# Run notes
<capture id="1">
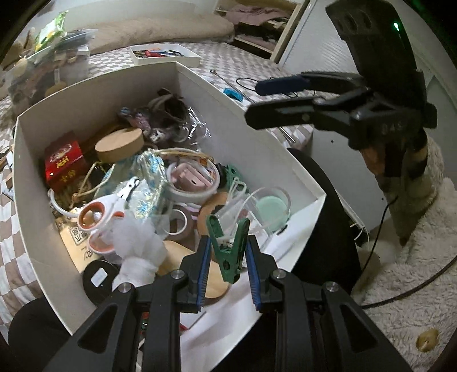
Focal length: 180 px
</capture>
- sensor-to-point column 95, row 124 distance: 20cm
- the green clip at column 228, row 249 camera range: 11cm
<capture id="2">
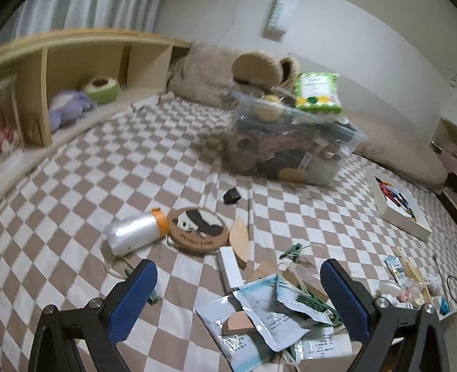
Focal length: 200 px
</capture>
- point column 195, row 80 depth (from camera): 85cm
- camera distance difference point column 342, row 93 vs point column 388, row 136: 18cm
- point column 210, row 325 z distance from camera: 18cm
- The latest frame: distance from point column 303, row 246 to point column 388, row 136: 103cm
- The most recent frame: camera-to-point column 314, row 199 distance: 47cm
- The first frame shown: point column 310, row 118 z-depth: 9cm
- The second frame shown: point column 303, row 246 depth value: 33cm
